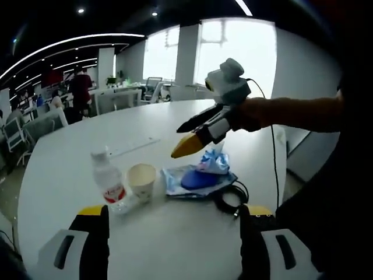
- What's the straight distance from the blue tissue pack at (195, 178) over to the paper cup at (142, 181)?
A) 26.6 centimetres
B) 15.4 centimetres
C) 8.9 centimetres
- B
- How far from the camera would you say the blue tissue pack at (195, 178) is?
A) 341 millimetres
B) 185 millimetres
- A
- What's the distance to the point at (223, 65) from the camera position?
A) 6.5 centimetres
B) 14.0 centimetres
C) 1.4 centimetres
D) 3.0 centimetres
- B
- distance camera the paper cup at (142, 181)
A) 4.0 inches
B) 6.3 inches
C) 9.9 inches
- C
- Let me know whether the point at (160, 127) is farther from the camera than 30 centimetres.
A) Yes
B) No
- A
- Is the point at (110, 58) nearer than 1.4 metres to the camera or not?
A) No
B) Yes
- A
